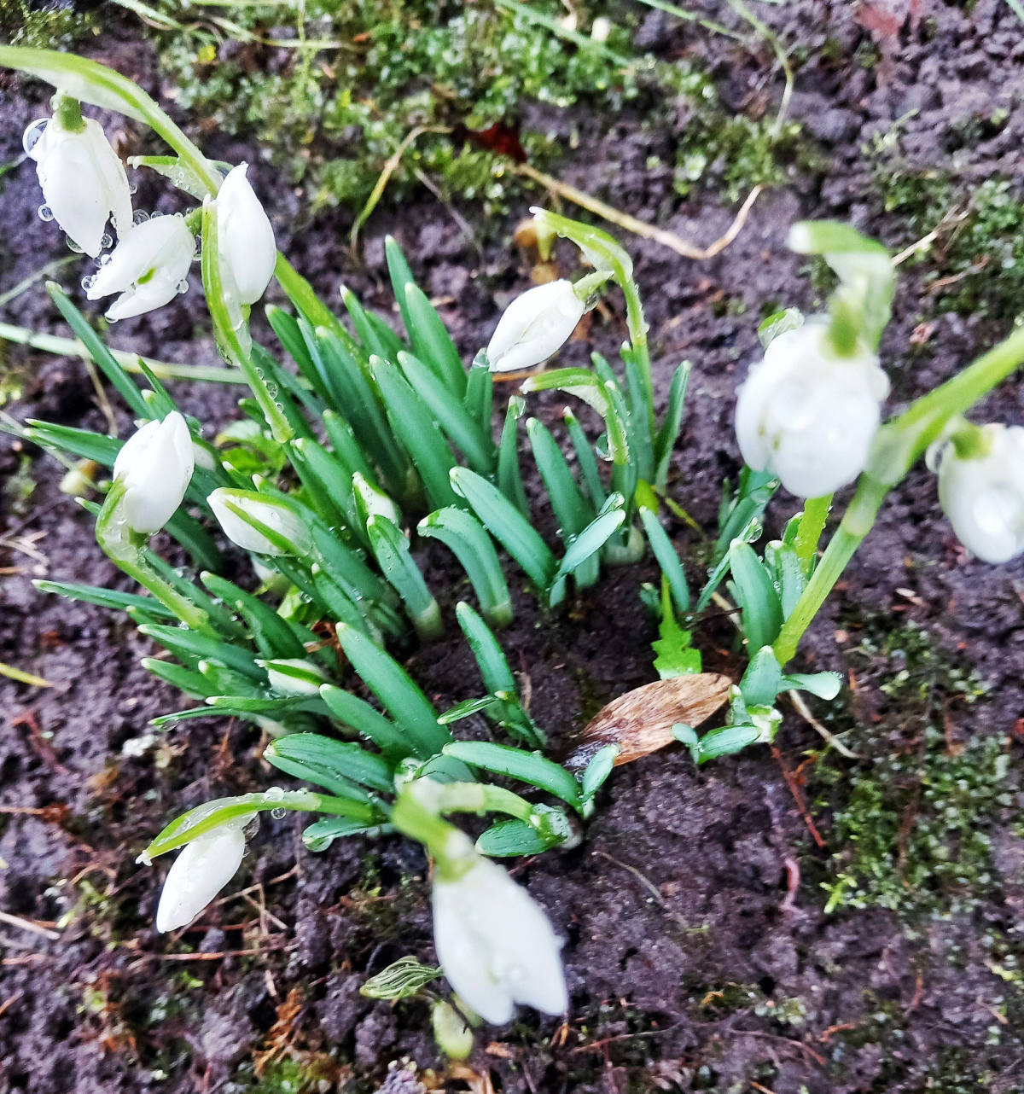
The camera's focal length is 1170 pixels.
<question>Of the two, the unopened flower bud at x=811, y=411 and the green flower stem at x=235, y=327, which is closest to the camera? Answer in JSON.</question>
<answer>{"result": "unopened flower bud"}</answer>
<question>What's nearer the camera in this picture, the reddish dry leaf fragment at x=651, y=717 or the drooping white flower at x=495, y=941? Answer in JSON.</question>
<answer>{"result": "drooping white flower"}</answer>
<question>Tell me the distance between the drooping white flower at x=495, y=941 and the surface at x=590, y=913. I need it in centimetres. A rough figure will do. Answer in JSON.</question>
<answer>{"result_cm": 7}</answer>
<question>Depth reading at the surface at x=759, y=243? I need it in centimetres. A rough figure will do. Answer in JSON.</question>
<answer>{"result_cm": 25}</answer>
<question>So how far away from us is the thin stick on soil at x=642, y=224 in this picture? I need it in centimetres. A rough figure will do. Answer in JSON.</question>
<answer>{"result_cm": 26}</answer>
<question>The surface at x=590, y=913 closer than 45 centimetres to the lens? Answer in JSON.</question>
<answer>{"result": true}</answer>
